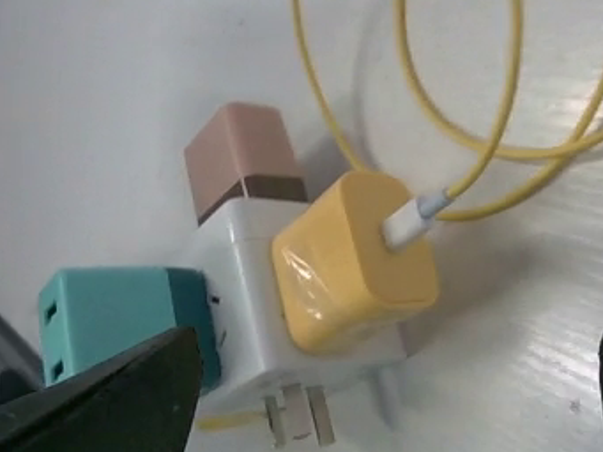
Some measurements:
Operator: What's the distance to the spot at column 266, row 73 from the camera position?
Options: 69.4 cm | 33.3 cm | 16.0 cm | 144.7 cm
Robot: 33.3 cm
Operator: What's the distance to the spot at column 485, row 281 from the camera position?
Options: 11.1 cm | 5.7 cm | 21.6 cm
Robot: 21.6 cm
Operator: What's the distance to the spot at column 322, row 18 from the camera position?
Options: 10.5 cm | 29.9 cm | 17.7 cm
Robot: 29.9 cm
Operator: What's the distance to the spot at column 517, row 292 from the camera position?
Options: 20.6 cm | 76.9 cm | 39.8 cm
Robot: 20.6 cm
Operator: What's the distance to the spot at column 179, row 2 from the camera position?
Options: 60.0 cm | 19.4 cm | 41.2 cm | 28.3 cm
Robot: 41.2 cm
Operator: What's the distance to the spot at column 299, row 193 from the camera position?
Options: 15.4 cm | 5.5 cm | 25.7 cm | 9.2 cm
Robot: 25.7 cm
